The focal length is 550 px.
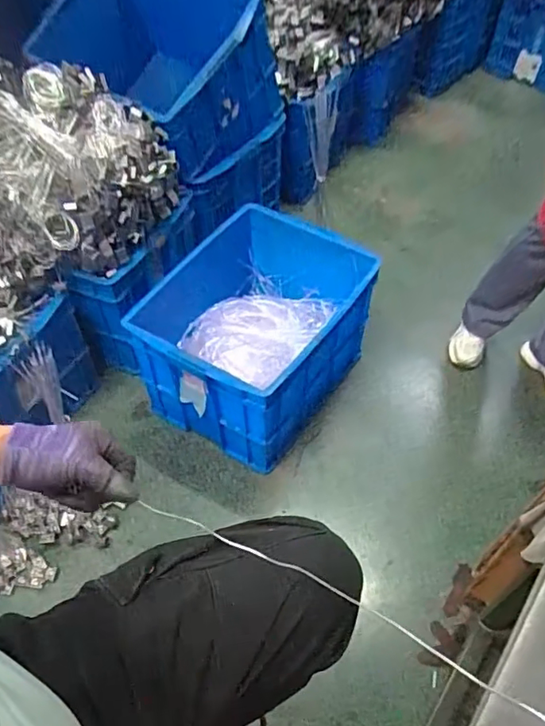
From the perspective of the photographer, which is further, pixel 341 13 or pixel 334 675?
pixel 341 13

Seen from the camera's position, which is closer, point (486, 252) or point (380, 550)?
point (380, 550)

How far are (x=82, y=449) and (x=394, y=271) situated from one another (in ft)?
5.088

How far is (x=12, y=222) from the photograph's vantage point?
136.1 cm

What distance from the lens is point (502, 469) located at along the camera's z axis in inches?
57.74

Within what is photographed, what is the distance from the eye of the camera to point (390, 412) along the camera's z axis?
5.194 feet

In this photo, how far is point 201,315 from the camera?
5.132ft

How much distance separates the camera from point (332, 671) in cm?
108.9

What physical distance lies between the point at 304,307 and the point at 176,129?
0.528 m

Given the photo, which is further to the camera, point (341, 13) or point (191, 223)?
point (341, 13)

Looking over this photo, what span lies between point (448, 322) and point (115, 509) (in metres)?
1.088

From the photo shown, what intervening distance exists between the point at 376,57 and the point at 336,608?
1978mm

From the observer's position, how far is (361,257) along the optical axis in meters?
1.556

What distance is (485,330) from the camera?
168.1cm

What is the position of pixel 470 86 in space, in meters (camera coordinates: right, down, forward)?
(0.776, -0.998, 2.571)

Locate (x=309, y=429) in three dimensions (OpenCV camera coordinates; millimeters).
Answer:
(101, 203, 1517)

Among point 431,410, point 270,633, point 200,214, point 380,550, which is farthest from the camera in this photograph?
point 200,214

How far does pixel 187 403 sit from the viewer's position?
140.9 centimetres

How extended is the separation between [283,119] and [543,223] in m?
0.866

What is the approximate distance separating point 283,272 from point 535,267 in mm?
638

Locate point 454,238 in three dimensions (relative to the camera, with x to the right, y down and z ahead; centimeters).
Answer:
(54.3, -32.5, 183.2)

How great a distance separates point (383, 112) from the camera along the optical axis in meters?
2.249

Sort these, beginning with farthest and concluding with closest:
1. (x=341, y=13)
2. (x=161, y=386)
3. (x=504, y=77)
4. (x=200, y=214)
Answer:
(x=504, y=77) → (x=341, y=13) → (x=200, y=214) → (x=161, y=386)
